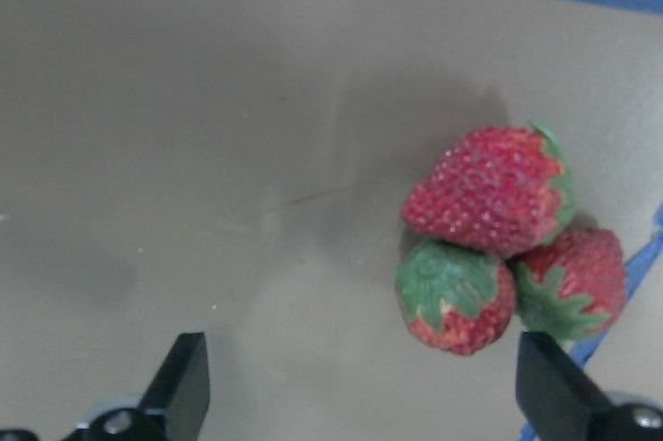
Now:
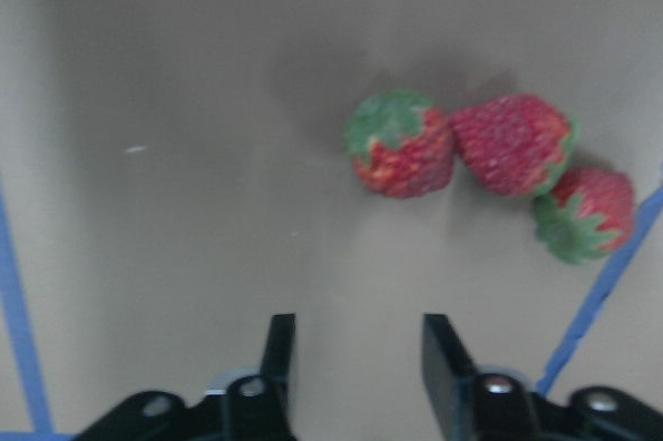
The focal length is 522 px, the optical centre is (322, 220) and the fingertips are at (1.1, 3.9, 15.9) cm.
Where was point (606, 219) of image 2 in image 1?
[593, 300]
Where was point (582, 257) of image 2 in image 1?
[565, 340]
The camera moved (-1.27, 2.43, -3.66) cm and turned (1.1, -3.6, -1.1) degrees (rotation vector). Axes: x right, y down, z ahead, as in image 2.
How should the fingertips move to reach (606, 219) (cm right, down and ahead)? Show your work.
Match in image 1: (593, 300)
Lens distortion: small
Without the rotation = (593, 300) rotated by (-1.1, 3.6, 1.1) degrees = (635, 319)
Shift in y = 319 - 219 = 100 px
Pixels from centre = 319 - 220 = 99 px
Depth = (focal length * move down - pixels from centre * move ahead) / shift = (522 * 2.43 - 99 * (-3.66)) / 100 = (1268.46 - (-362.34)) / 100 = 1630.8 / 100 = 16.3 cm
Right of the camera = (x - centre x) * depth / focal length = (606 - 322) * 16.3 / 522 = 8.9 cm
Down from the camera = (y - centre y) * depth / focal length = (219 - 220) * 16.3 / 522 = 0.0 cm
Offset = (right, down, depth) - fingertips = (8.9, 0.0, 16.3) - (1.1, 3.9, 15.9) = (7.8, -3.9, 0.4) cm
Between the fingers? no
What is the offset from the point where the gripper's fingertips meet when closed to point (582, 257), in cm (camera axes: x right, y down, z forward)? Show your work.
Match in image 1: (565, 340)
Lens distortion: small
Without the rotation = (565, 340) rotated by (-1.1, 3.6, 1.1) degrees = (605, 360)
Shift in y = 360 - 257 = 103 px
Pixels from centre = 360 - 220 = 140 px
Depth = (focal length * move down - pixels from centre * move ahead) / shift = (522 * 2.43 - 140 * (-3.66)) / 103 = (1268.46 - (-512.4)) / 103 = 1780.86 / 103 = 17.3 cm
Right of the camera = (x - centre x) * depth / focal length = (582 - 322) * 17.3 / 522 = 8.6 cm
Down from the camera = (y - centre y) * depth / focal length = (257 - 220) * 17.3 / 522 = 1.2 cm
Offset = (right, down, depth) - fingertips = (8.6, 1.2, 17.3) - (1.1, 3.9, 15.9) = (7.5, -2.7, 1.4) cm
Between the fingers? no
